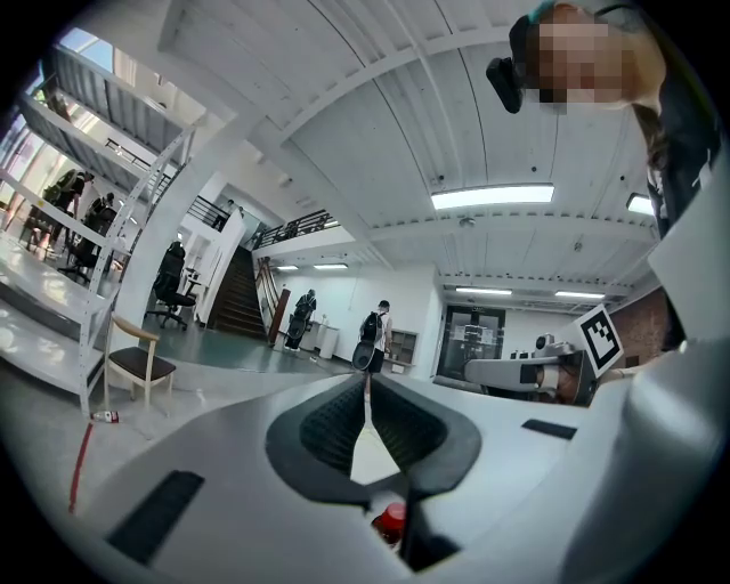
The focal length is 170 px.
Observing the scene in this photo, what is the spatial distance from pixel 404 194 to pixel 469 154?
0.940 meters

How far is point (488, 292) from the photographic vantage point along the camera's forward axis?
3.190m

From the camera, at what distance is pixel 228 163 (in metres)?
4.528

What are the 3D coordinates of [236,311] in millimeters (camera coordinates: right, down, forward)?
(-2799, 465, 3236)

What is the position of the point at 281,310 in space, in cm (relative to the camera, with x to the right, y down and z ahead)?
(-187.0, 44.9, 359.9)

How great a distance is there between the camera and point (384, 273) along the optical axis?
4023mm

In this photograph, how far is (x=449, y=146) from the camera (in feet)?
4.209

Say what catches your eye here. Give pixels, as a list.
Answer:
- red cap (392, 521)

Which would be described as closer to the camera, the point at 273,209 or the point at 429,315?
the point at 429,315

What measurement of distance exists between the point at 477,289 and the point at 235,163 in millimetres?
8844

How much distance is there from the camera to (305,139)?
154.0 centimetres

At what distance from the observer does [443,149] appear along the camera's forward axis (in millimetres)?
1342

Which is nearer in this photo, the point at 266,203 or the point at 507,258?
the point at 507,258

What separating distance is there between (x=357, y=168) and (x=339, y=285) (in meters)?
3.092

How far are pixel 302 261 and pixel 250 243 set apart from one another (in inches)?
139.75

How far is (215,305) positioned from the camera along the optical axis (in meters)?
2.509

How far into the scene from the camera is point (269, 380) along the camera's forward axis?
1.760 m

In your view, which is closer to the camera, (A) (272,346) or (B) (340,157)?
(B) (340,157)
